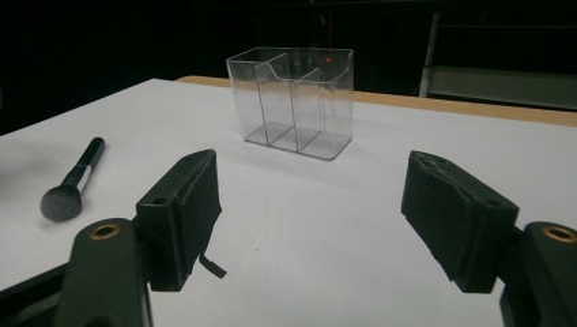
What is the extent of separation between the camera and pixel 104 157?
379mm

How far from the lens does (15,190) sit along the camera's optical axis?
33.4 centimetres

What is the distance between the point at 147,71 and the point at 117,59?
0.442ft

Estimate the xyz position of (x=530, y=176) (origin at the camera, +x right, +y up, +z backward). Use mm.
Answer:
(217, -12, -263)

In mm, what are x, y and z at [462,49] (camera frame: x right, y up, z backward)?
(916, 598, -1545)

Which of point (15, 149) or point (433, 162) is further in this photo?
point (15, 149)

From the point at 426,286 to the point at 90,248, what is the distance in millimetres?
189

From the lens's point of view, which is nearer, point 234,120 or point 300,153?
point 300,153

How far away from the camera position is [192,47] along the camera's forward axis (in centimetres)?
140.2

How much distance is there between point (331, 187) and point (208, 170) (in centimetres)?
19.8

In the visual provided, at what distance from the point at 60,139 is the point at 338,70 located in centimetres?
42.1

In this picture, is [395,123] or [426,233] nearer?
[426,233]

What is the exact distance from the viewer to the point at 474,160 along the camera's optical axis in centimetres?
29.2

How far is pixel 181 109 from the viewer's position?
49.5 cm

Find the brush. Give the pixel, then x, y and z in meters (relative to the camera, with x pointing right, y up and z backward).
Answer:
(72, 184), at (-0.217, -0.021, -0.297)

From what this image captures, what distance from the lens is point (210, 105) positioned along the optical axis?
498 millimetres

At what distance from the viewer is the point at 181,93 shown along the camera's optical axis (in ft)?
1.865

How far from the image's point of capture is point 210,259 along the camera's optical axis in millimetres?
222
